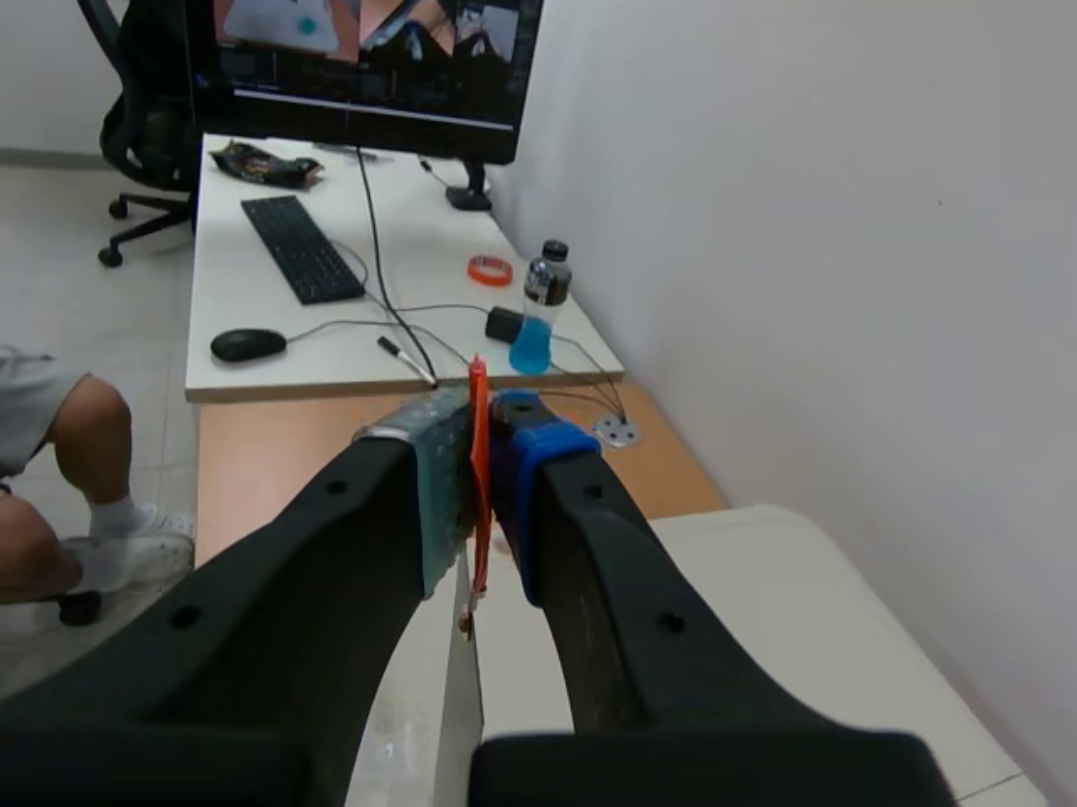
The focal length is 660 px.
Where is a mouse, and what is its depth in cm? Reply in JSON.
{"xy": [241, 345], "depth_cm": 95.0}
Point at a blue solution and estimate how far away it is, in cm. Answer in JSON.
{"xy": [529, 353], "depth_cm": 108.4}
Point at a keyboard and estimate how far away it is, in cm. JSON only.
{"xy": [312, 264], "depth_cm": 118.1}
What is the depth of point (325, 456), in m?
0.857
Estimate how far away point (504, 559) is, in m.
0.520
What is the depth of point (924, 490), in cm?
66.7
